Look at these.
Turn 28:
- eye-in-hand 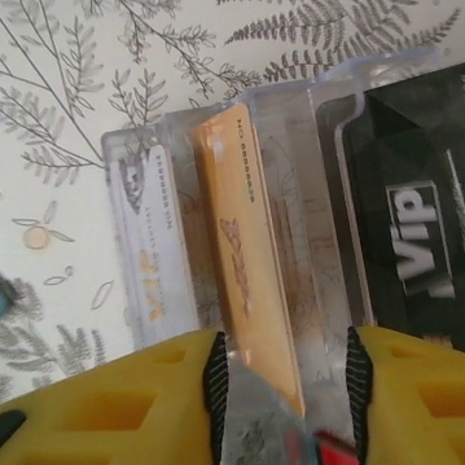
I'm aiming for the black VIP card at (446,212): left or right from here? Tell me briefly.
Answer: right
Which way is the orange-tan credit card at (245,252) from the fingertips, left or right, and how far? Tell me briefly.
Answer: Maybe 12 millimetres left.
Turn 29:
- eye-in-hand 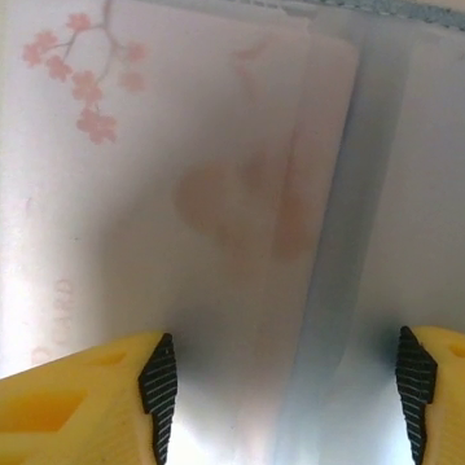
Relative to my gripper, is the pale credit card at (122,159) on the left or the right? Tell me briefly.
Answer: The pale credit card at (122,159)? left.
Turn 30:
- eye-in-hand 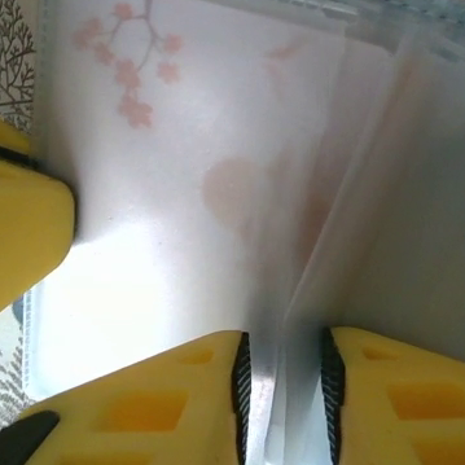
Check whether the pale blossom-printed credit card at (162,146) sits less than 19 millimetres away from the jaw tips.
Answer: No
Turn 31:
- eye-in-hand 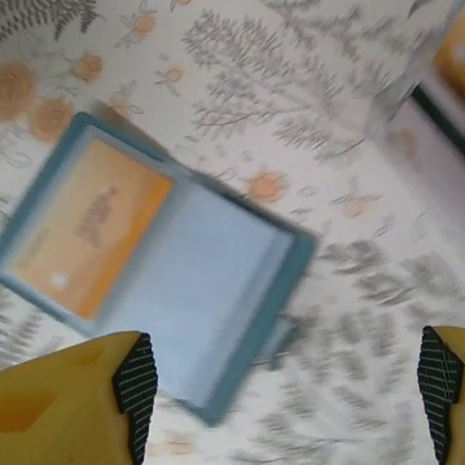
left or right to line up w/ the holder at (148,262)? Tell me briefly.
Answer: Left, as far as I can tell.
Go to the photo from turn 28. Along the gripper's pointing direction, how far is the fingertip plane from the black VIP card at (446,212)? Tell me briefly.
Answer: 42 millimetres more.
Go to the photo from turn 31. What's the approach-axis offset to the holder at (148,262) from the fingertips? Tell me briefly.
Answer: About 148 millimetres.
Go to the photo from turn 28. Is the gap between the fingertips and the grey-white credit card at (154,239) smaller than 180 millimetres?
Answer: Yes
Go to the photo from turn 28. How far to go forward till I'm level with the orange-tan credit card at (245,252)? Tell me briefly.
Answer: The orange-tan credit card at (245,252): 61 millimetres.
